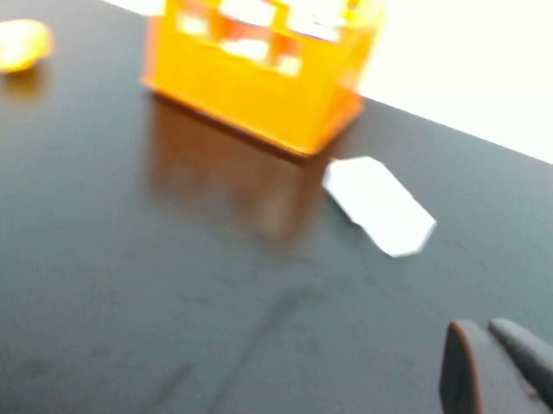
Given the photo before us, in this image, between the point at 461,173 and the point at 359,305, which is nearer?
the point at 359,305

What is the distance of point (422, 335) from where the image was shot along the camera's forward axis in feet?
1.153

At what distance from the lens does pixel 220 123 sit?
52.4cm

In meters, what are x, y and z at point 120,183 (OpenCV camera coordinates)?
(-0.124, -0.028, 0.424)

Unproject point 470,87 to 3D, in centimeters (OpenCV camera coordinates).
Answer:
(22.3, -15.0, 60.3)

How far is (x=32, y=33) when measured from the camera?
1.851ft

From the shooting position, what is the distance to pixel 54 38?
1.982ft

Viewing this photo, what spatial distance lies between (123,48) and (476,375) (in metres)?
0.605

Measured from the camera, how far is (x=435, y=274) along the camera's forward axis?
15.80 inches

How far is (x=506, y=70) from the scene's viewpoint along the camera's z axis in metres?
0.580

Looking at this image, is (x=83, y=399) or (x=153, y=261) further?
(x=153, y=261)

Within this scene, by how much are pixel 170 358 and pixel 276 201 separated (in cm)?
17.8

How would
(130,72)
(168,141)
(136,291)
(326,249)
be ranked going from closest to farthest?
1. (136,291)
2. (326,249)
3. (168,141)
4. (130,72)

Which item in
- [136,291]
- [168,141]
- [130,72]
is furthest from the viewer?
[130,72]

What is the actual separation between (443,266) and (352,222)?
0.079 meters

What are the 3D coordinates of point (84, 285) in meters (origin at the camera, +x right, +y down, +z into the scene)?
(-0.122, 0.043, 0.338)

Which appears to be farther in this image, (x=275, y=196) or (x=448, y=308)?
(x=275, y=196)

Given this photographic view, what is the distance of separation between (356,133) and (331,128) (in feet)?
0.111

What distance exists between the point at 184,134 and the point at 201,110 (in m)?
0.051

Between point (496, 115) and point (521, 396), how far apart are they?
1.898 ft

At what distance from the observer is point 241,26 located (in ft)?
1.670

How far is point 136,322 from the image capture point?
12.66 inches

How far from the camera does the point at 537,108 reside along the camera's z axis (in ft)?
1.908
